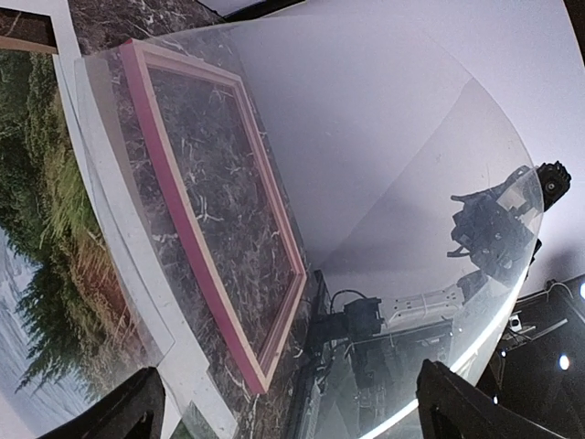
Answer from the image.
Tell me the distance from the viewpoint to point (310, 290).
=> About 73 cm.
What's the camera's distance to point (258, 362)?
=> About 36 cm.
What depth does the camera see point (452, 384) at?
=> About 7 cm.
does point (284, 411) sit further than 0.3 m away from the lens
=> Yes.
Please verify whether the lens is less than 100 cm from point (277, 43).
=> Yes.
